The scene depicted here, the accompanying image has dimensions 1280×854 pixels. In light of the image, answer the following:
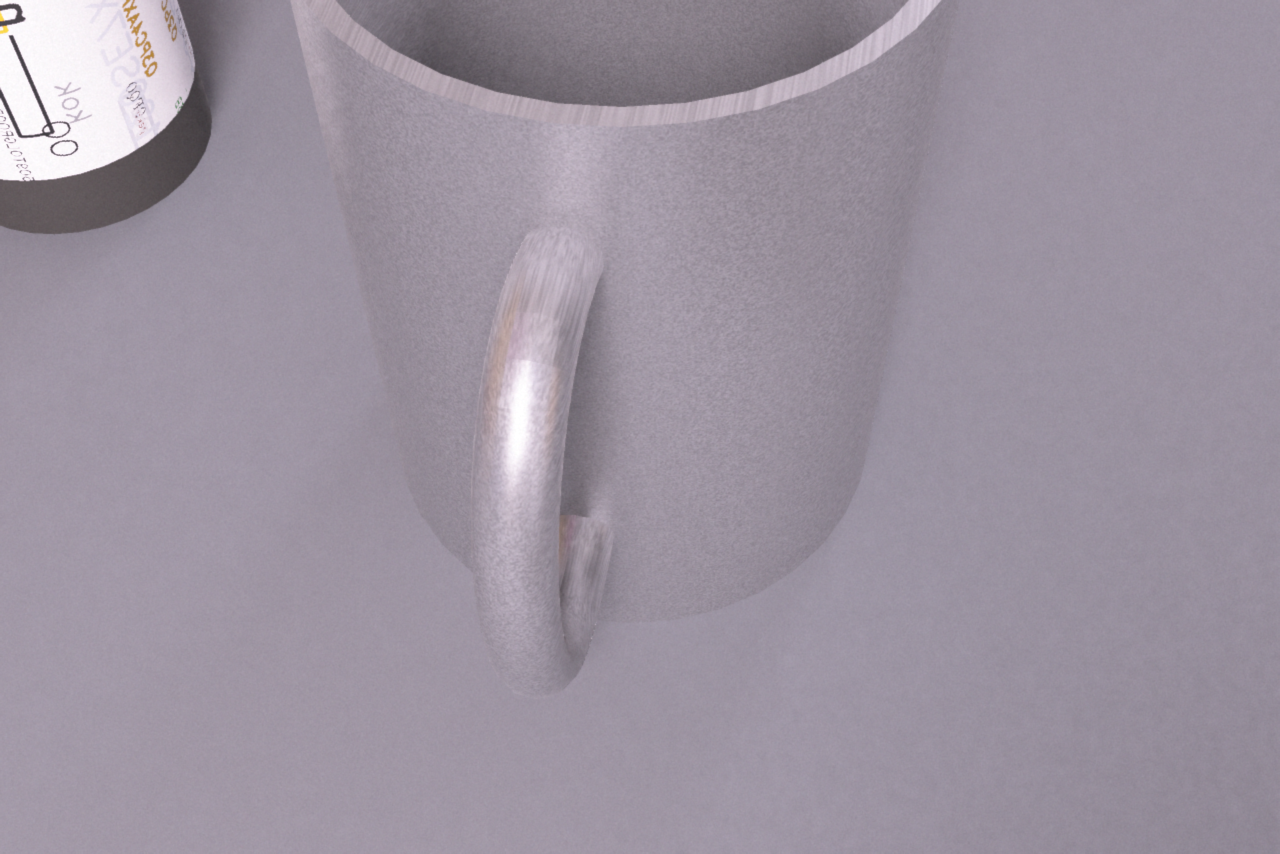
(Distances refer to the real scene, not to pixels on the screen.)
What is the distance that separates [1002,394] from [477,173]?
13.7cm

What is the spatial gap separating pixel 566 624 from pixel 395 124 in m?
0.075

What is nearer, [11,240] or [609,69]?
[609,69]

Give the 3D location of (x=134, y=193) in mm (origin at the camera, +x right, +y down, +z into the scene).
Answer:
(-99, -46, 300)

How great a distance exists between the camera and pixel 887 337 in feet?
0.761

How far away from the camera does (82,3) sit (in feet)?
0.871

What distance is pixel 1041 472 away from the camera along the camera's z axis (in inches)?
10.55

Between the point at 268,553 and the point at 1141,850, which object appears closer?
the point at 1141,850

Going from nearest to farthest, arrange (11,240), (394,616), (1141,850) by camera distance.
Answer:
(1141,850) < (394,616) < (11,240)

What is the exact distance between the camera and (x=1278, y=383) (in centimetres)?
27.9

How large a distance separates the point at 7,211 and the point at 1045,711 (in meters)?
0.213

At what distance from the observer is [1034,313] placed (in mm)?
289

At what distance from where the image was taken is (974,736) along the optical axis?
24.0 centimetres

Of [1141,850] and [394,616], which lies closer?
[1141,850]

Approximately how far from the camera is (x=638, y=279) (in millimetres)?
181

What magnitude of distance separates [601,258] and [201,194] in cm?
15.7

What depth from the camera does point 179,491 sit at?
267 mm

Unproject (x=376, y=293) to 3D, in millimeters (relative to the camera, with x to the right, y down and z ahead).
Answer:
(-36, -18, 212)

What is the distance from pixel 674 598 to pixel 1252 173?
15.5 cm

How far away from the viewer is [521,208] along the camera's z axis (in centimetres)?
17.4

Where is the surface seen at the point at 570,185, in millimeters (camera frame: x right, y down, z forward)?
(-8, -27, 169)

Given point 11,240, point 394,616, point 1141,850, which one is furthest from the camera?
point 11,240

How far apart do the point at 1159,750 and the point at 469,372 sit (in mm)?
123
